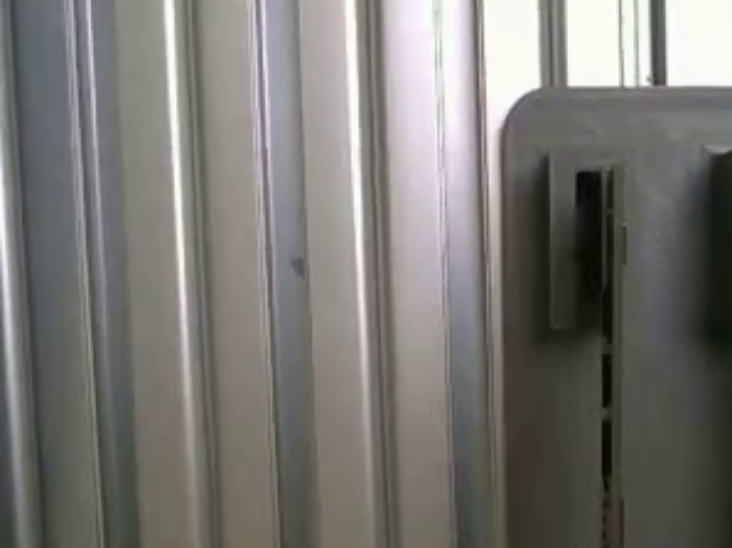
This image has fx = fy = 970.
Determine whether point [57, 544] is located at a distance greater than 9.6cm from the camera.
Yes.
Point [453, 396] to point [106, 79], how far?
10.5cm.
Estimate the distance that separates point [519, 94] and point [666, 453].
8.4cm.
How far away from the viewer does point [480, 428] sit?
21.3cm.
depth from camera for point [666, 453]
19.8cm.
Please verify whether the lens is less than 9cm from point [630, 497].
No.
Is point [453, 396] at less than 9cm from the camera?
No.
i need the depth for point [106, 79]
23.0cm.
